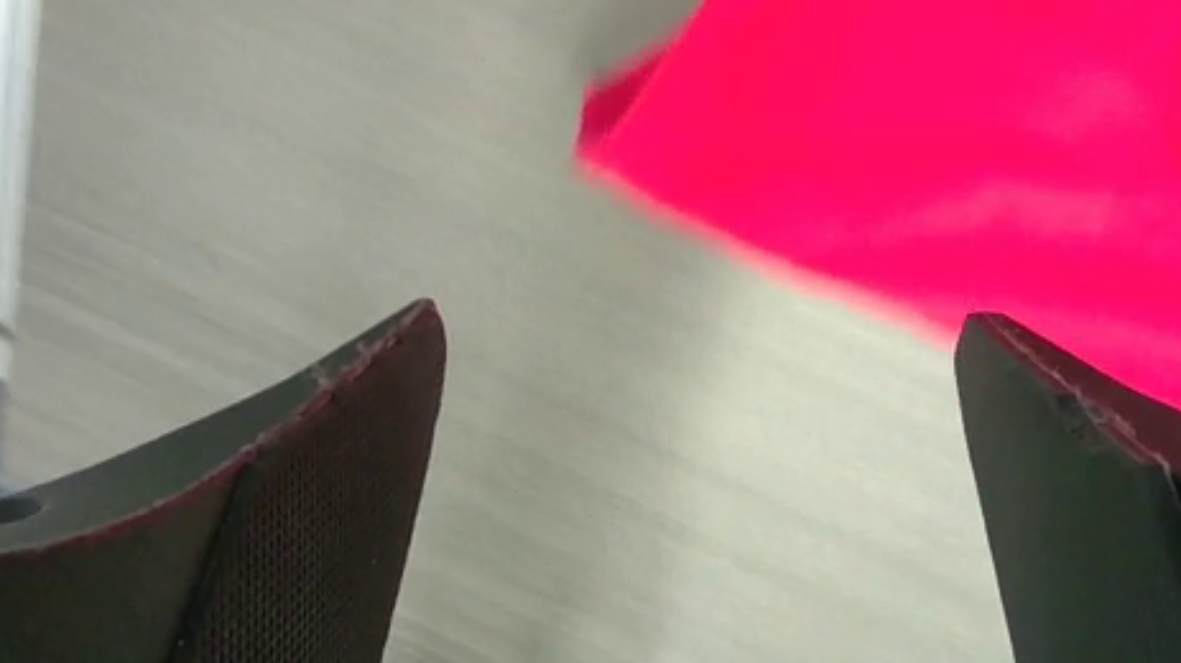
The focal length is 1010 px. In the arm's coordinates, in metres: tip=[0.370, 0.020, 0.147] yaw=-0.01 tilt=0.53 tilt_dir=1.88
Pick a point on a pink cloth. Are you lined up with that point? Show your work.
Pink cloth: pixel (1123, 34)
Spot straight below the gripper: (802, 98)
Error right in the image ≈ 0.080 m
Error up in the image ≈ 0.021 m
Image right, in the arm's axes = (cos(yaw), sin(yaw)) = (cos(-0.01), sin(-0.01)) = (1.000, -0.010)
Image up, in the arm's axes = (-sin(yaw), cos(yaw)) = (0.010, 1.000)
Move = error right * image right + error up * image up = 0.080 * (1.000, -0.010) + 0.021 * (0.010, 1.000) = (0.080, 0.020) m
Target = tip + move = (0.370, 0.020) + (0.080, 0.020) = (0.450, 0.040) m
Distance to move = sqrt(0.080^2 + 0.020^2) = 0.082 m
Lined up (within 0.02 m)? 0.082 >= 0.02, so no
